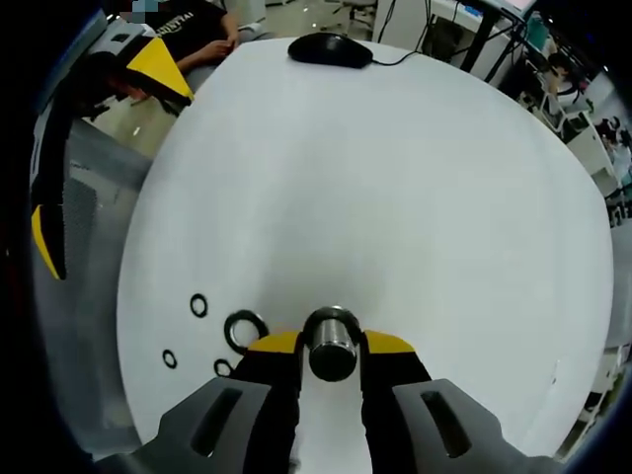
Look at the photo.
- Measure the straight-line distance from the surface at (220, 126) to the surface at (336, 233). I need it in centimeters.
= 16.2
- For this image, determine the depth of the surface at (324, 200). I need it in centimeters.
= 15.1
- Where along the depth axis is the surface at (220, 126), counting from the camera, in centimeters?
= 17.3
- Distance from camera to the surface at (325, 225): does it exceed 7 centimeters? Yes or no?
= yes
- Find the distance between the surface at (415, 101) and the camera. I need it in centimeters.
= 17.6
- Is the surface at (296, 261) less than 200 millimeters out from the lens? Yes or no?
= yes
